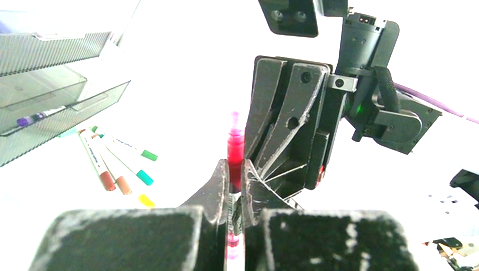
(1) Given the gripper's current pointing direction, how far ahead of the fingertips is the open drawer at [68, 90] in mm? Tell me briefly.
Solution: About 214 millimeters, forward only.
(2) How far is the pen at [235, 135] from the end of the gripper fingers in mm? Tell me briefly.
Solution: roughly 25 millimeters
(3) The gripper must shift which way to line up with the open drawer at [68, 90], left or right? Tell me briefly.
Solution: I'm going with left.
